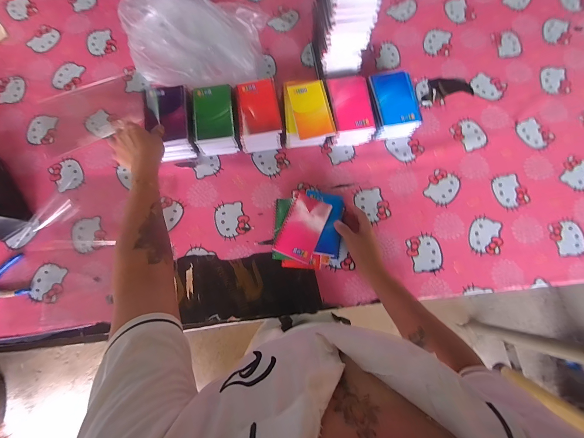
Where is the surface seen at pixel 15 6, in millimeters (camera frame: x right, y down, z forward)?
(-779, -599, 773)

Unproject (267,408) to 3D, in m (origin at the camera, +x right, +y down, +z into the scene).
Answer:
(-0.020, 0.155, 0.222)

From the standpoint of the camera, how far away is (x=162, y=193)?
2.057ft

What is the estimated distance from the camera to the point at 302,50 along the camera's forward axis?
0.72 meters

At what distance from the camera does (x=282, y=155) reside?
0.65 metres

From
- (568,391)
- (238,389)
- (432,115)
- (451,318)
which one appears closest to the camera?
(238,389)

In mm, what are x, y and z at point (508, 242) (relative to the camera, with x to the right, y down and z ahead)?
(488, 53, 608)

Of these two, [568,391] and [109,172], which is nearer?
[109,172]

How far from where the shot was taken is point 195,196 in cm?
63.1

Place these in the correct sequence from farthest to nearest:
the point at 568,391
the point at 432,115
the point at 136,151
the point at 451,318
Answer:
the point at 568,391, the point at 451,318, the point at 432,115, the point at 136,151

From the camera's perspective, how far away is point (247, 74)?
0.63 m

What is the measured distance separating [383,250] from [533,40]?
72.0 centimetres

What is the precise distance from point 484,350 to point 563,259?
3.539ft

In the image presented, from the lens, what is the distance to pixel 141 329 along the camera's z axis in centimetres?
27.4

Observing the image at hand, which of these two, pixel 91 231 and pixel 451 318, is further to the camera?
pixel 451 318

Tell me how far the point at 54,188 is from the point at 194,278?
0.40 metres

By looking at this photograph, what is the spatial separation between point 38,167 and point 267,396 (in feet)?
2.50

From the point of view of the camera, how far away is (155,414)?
211mm

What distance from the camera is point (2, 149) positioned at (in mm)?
659

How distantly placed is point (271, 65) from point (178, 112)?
0.926 feet

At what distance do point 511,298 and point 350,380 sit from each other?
1.76 m

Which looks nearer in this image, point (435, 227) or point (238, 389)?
point (238, 389)

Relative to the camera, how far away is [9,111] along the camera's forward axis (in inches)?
26.98
